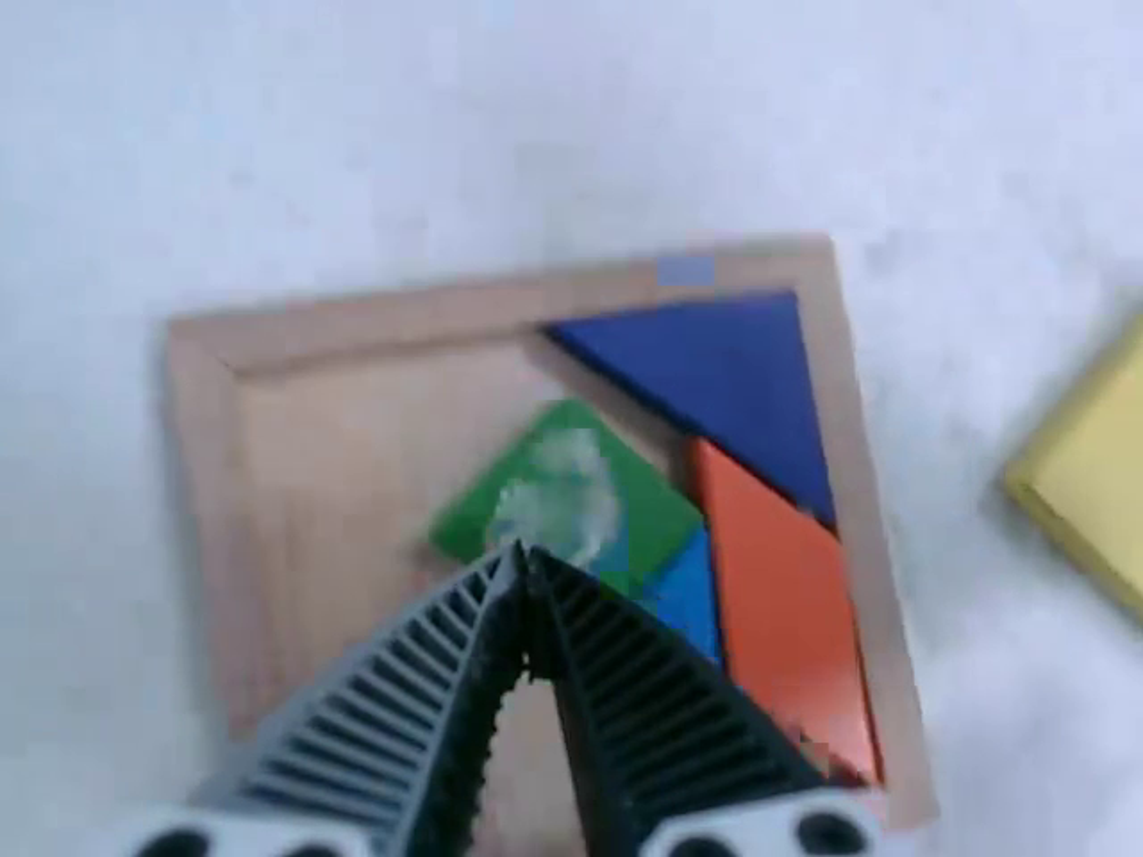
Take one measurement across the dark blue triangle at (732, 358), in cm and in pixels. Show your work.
True span ~ 2.9 cm
Edge pixels: (685, 432), (777, 291)
Span in the image = sqrt((777 - 685)**2 + (432 - 291)**2) = 168 px
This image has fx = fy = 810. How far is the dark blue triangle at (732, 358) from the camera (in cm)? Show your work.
Distance = focal length * true span / span in the image = 810 * 2.9 / 168 = 14.0 cm
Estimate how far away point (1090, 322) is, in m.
0.15
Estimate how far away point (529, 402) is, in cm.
13.6
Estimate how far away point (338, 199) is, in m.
0.14
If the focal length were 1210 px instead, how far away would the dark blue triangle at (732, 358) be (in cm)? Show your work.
Distance = focal length * true span / span in the image = 1210 * 2.9 / 168 = 20.9 cm
